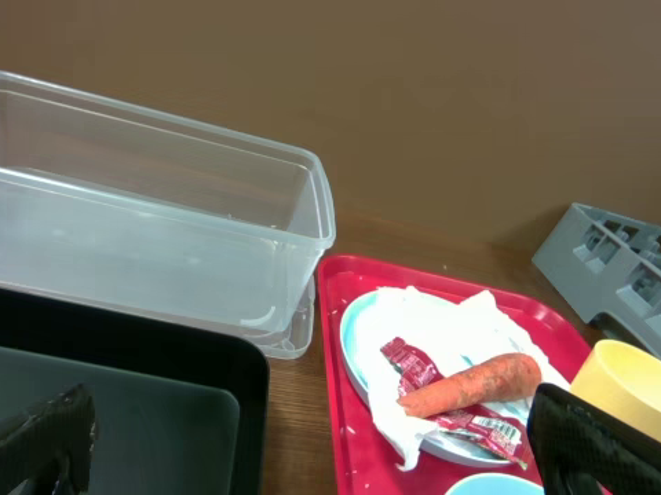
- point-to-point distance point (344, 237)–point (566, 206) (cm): 35
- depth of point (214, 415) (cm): 28
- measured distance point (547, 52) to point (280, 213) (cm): 38
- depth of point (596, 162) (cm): 63
